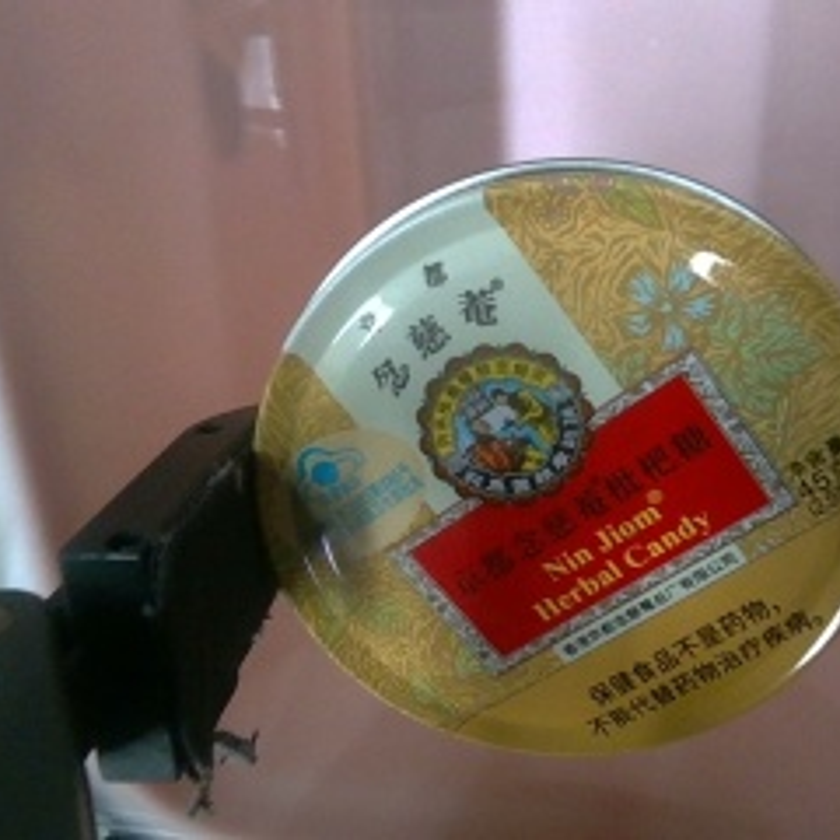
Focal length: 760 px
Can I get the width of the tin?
6.6 centimeters

